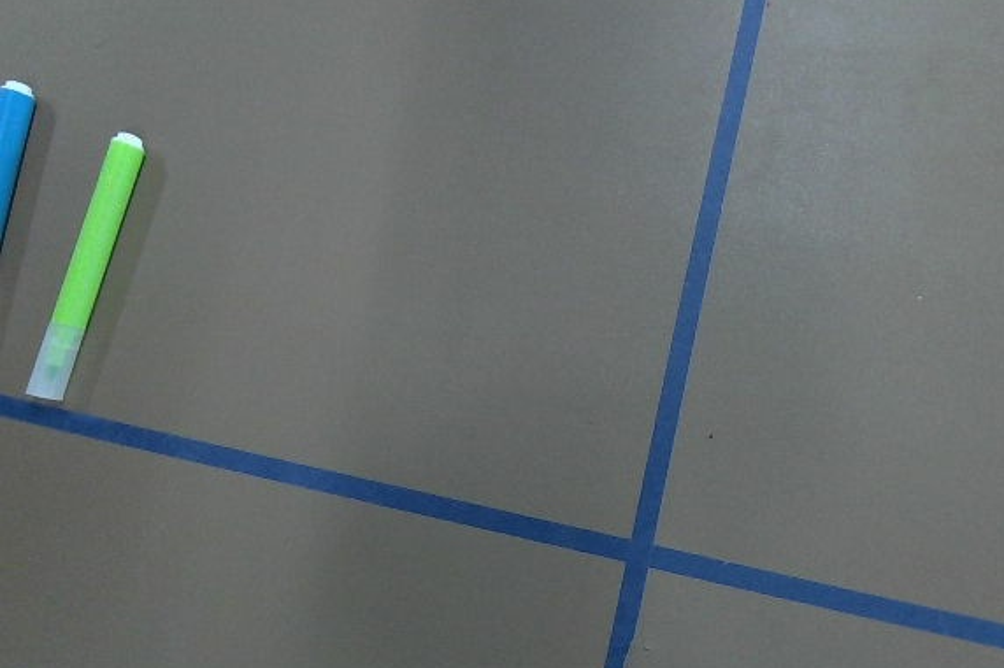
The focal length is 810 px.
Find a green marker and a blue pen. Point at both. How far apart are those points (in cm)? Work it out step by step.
Green marker: at (97, 256), depth ≈ 38.8 cm
Blue pen: at (16, 151), depth ≈ 40.1 cm
Difference across the image ≈ 7.2 cm
Depth difference = 40.1 - 38.8 = 1.3 cm
Distance = √(difference across the image² + depth difference²) = √(7.2² + 1.3²) = 7.3 cm
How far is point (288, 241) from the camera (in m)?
0.394
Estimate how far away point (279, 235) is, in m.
0.395
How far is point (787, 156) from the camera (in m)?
0.389
